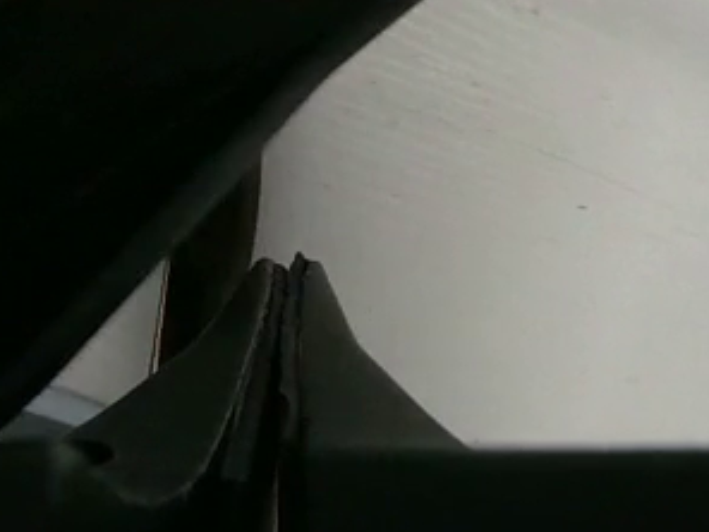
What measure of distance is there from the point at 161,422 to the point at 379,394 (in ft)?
0.070

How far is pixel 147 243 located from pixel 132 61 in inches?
0.57

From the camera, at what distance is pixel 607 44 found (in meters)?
0.179

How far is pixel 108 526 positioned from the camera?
43mm

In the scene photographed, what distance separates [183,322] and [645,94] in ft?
0.353

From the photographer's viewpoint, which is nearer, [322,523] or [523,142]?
[322,523]

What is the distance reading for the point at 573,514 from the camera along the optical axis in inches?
1.32

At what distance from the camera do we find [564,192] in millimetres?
194

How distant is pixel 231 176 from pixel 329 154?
0.363 feet

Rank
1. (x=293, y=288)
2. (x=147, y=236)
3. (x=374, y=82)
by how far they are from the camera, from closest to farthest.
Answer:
1. (x=147, y=236)
2. (x=293, y=288)
3. (x=374, y=82)

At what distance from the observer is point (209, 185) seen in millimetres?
78

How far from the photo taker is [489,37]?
0.583ft

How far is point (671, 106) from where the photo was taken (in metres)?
0.185

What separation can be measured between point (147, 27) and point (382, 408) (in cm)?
4.1

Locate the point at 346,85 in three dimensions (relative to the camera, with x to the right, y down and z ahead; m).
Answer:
(-0.002, -0.036, 0.182)

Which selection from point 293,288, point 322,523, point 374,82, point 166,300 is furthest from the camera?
point 166,300

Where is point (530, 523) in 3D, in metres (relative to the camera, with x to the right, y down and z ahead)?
(0.006, 0.009, 0.033)

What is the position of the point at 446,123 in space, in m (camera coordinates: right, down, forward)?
(0.018, -0.029, 0.186)

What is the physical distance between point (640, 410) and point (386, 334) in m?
0.062

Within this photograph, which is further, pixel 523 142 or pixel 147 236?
pixel 523 142

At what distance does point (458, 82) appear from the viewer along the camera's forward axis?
0.182m

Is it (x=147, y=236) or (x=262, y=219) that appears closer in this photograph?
(x=147, y=236)

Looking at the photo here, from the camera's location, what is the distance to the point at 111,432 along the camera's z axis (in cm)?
8.2
